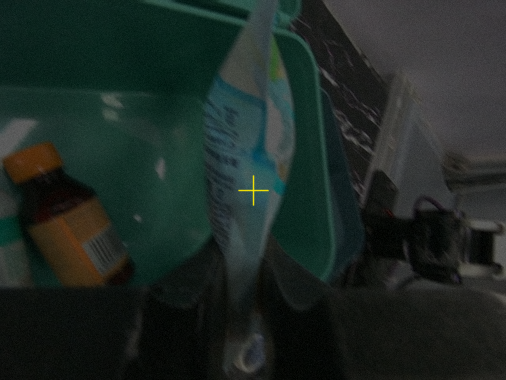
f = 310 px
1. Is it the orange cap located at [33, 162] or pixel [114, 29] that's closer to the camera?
pixel [114, 29]
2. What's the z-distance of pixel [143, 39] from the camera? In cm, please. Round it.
16 cm
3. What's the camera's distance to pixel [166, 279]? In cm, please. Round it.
8 cm
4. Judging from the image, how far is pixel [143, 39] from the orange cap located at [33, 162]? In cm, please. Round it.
9 cm
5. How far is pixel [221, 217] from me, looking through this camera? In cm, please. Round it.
10 cm
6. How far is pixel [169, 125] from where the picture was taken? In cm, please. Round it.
26 cm
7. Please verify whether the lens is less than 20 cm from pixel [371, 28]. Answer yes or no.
no
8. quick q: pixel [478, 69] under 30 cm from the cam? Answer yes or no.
no
